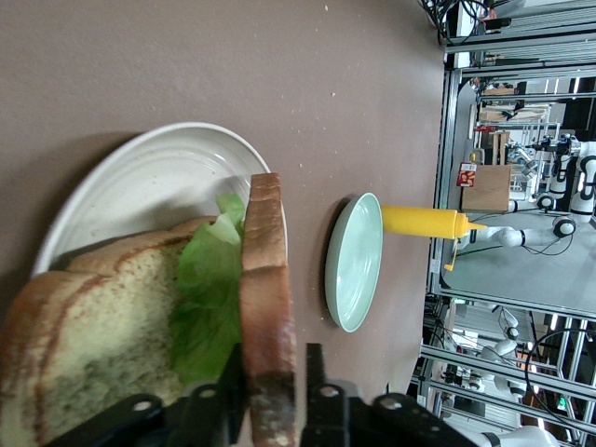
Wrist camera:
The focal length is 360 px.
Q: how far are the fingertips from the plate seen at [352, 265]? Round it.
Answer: About 41 centimetres.
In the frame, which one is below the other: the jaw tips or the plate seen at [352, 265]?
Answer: The jaw tips.
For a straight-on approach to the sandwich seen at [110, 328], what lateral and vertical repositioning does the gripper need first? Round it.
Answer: 7 centimetres left, 2 centimetres up.
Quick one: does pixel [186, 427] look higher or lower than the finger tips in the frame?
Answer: Lower.
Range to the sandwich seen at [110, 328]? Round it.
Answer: About 15 centimetres.
